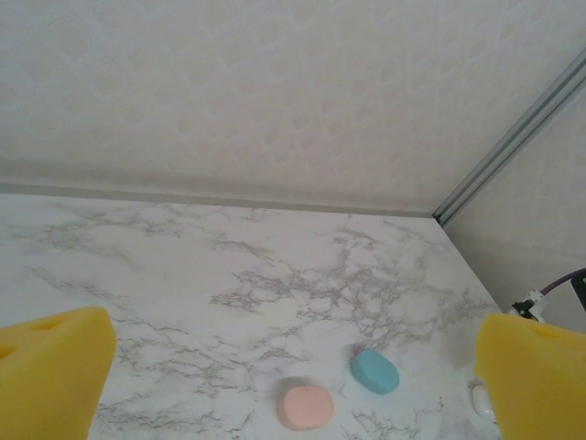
I wonder if the pink case at (306, 407) is further away from the camera than the teal case at (375, 371). (Y/N)
Answer: N
How far from the camera would you say the point at (507, 402) is, in centimetres?
Answer: 7.7
depth of the point at (205, 368)
(Unit: centimetres)
Answer: 38.3
Distance of the point at (249, 301) from the lens, in centimetres?
Answer: 46.5
Depth reading at the point at (403, 65), in centimetres?
Answer: 50.5
